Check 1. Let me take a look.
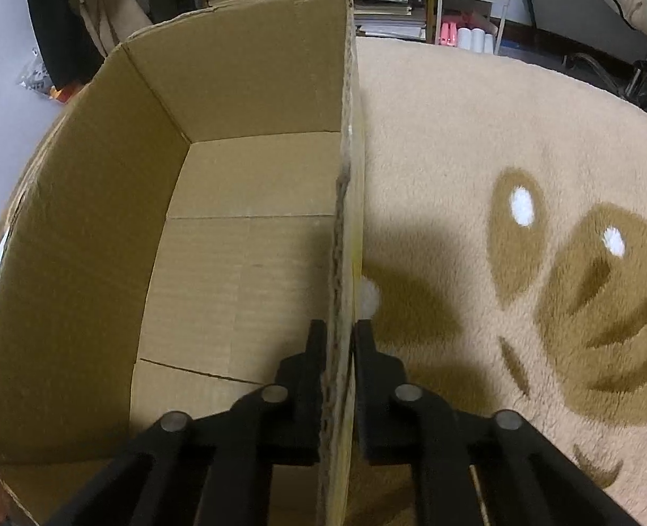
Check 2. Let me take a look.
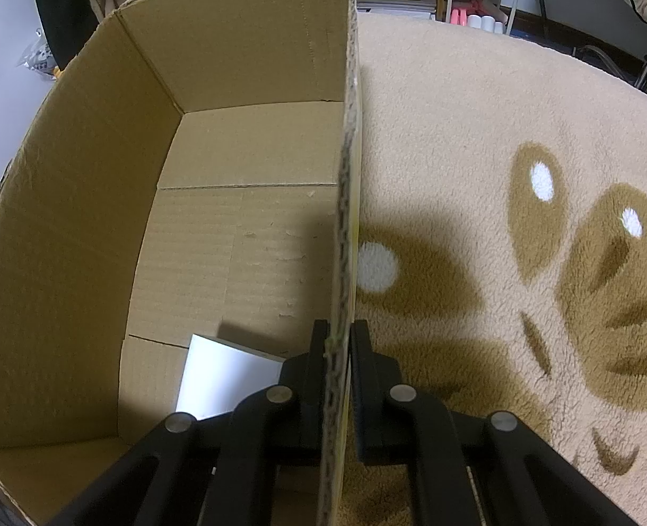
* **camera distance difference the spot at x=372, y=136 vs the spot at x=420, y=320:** 1.7 inches
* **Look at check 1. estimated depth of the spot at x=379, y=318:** 6.9 inches
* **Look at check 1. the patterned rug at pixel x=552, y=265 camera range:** 6.6 inches
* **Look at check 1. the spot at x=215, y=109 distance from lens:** 7.9 inches
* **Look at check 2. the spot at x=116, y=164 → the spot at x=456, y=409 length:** 9.2 inches
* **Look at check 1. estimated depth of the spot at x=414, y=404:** 2.8 inches
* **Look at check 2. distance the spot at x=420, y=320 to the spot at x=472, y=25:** 38.6 inches
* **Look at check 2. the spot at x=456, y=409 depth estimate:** 5.5 inches
